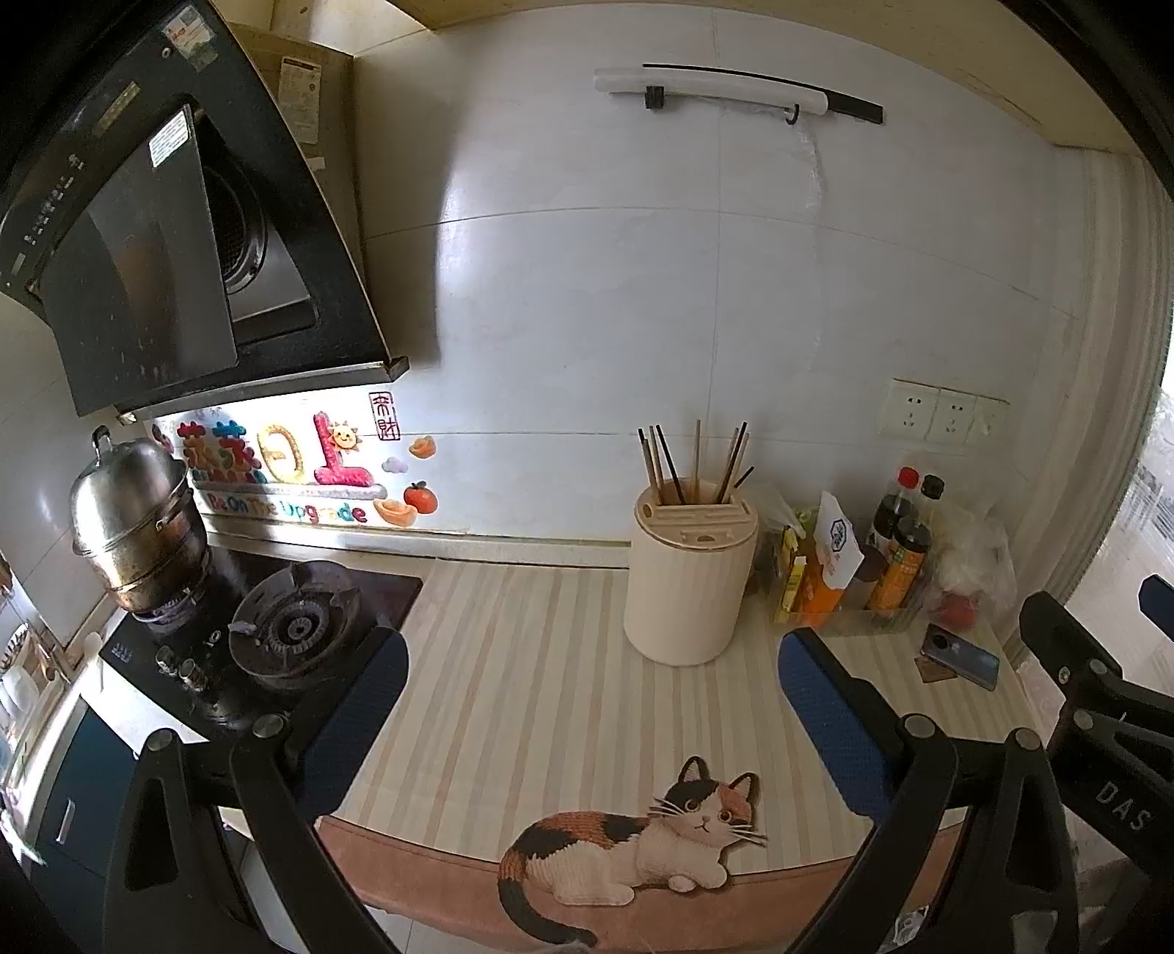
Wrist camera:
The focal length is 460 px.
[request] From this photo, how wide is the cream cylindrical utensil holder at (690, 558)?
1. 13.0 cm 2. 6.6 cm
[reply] 1
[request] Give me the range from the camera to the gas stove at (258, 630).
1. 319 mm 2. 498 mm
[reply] 2
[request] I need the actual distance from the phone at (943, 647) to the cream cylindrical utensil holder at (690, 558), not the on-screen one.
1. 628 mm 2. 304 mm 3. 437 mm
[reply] 3
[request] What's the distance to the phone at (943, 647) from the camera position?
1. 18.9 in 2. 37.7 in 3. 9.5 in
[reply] 1
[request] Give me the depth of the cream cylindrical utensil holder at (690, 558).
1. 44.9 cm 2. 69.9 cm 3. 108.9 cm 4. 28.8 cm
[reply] 1
